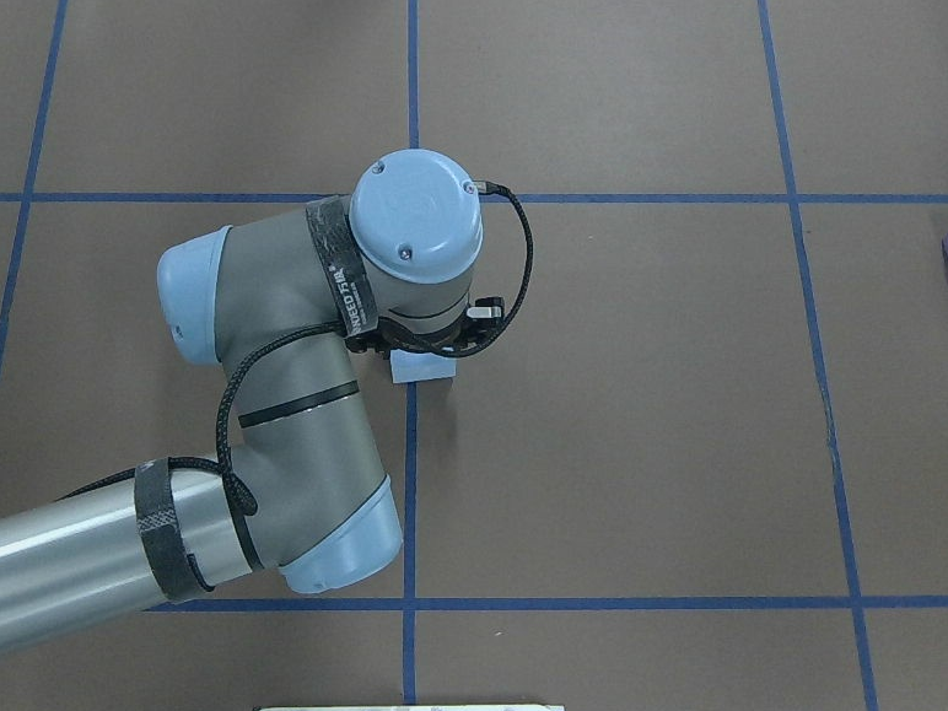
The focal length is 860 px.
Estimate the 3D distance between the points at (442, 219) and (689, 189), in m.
0.50
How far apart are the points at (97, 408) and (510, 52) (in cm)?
58.0
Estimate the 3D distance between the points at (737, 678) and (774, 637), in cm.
5.0
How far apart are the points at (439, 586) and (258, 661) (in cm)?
16.7
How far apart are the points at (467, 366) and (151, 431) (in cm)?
30.5
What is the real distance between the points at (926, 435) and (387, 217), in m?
0.62
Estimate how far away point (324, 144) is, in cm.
92.6
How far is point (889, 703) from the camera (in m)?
0.73
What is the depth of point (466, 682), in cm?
73.5
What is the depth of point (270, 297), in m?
0.49
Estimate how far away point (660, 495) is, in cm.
79.3
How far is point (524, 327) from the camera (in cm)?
85.1
